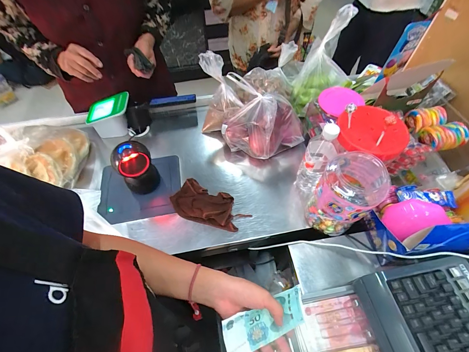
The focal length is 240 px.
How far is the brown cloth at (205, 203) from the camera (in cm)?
64.0
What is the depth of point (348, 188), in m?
0.483
